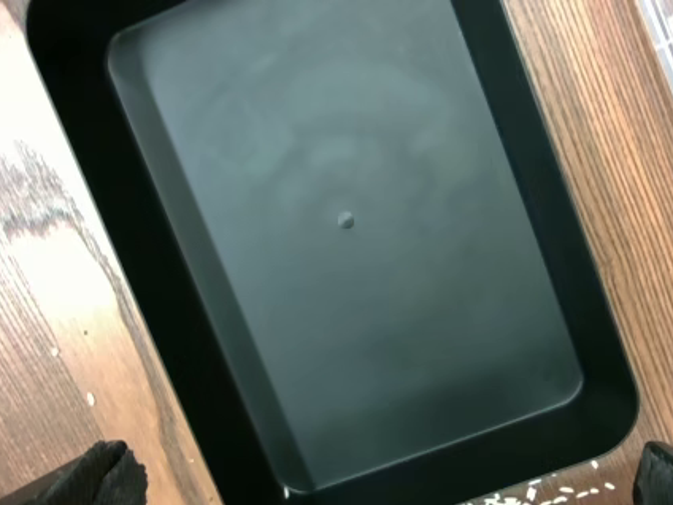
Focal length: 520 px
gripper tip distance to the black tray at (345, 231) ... 17.2 cm
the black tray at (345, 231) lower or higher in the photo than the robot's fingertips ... higher
